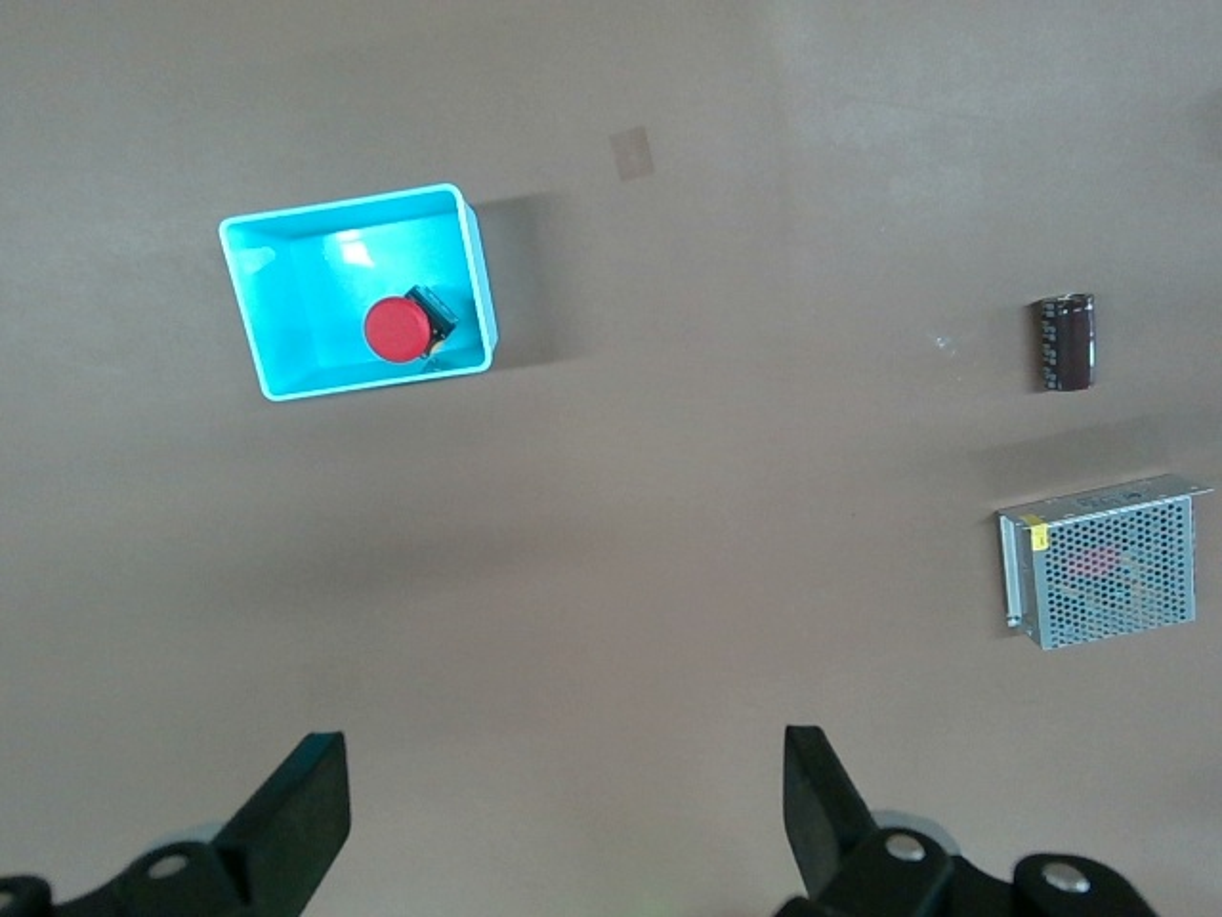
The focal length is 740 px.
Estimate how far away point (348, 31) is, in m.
0.46
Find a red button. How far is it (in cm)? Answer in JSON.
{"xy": [396, 325], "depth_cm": 43.1}
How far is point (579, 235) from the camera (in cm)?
49.0
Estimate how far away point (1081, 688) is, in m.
0.58
